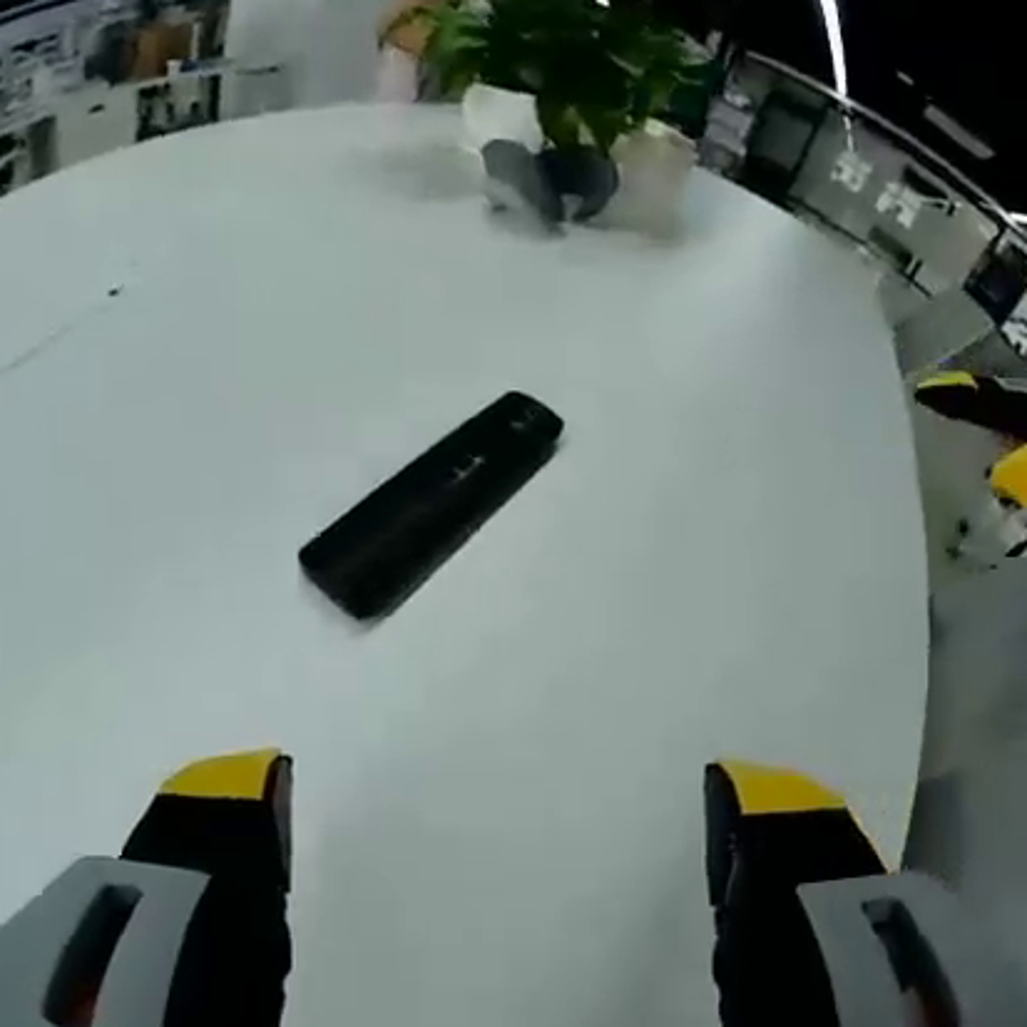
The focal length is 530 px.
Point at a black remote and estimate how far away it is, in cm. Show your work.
Location: (426, 508)
Edge pixels: (406, 467), (468, 535)
Apparent span = √((468 - 406)² + (535 - 467)²) = 92 px
Real span ≈ 4.0 cm
Distance = focal length · real span / apparent span = 530 · 4.0 / 92 = 23.0 cm
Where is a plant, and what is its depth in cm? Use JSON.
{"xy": [598, 60], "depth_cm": 40.5}
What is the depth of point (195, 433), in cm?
22.6
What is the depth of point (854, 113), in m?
3.517
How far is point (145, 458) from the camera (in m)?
0.209
